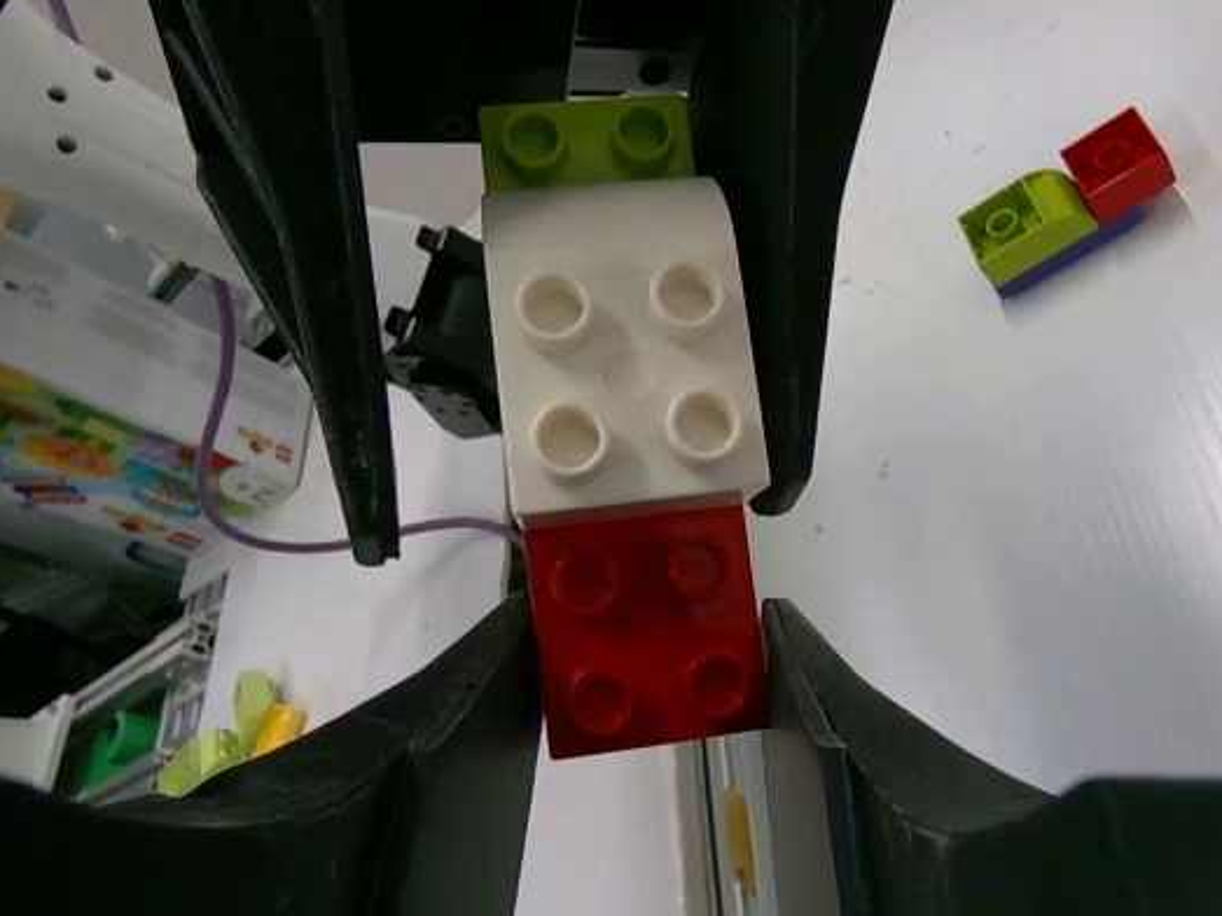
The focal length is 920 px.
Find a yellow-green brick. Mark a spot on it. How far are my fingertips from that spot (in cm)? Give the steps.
Where the fingertips would meet: at (652, 616), depth ≈ 14.9 cm
Yellow-green brick: at (1038, 213), depth ≈ 37.7 cm
Ahead = object depth − fingertip depth = 37.7 − 14.9 = 22.8 cm
Right of the fingertips ≈ 15.0 cm
Down from the fingertips ≈ -13.7 cm
Distance = √(ahead² + right² + down²) = √(22.8² + 15.0² + (-13.7)²) = 30.5 cm
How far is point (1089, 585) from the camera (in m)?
0.334
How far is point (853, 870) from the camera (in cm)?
5.9
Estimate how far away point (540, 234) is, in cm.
12.0
